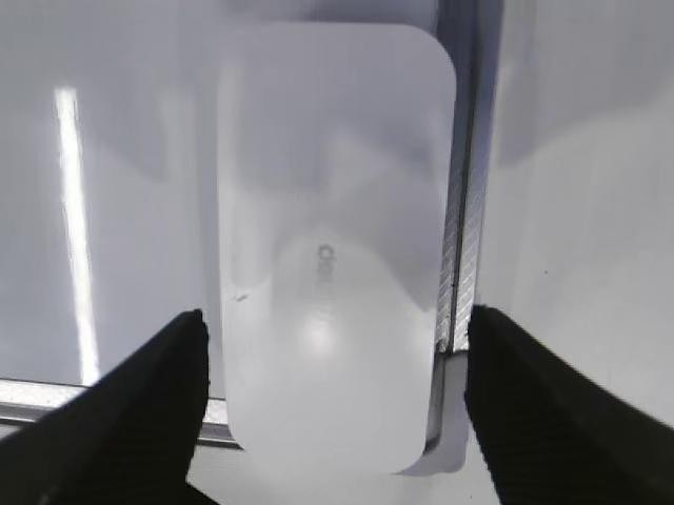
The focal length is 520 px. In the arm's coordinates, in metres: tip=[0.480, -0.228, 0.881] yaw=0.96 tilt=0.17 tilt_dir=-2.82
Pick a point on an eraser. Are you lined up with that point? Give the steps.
Eraser: at (333, 242)
Going straight down, the gripper lands at: (347, 284)
Error right in the image ≈ -0.004 m
Error up in the image ≈ 0.013 m
Image right, in the arm's axes = (cos(yaw), sin(yaw)) = (cos(0.96), sin(0.96)) = (0.574, 0.819)
Image up, in the arm's axes = (-sin(yaw), cos(yaw)) = (-0.819, 0.574)
Move = error right × image right + error up × image up = -0.004 × (0.574, 0.819) + 0.013 × (-0.819, 0.574) = (-0.013, 0.004) m
Goal = tip + move = (0.480, -0.228) + (-0.013, 0.004) = (0.467, -0.224) m
Length of the move = √((-0.013)² + 0.004²) = 0.014 m
Lined up (within 0.02 m)? 0.014 < 0.02, so yes
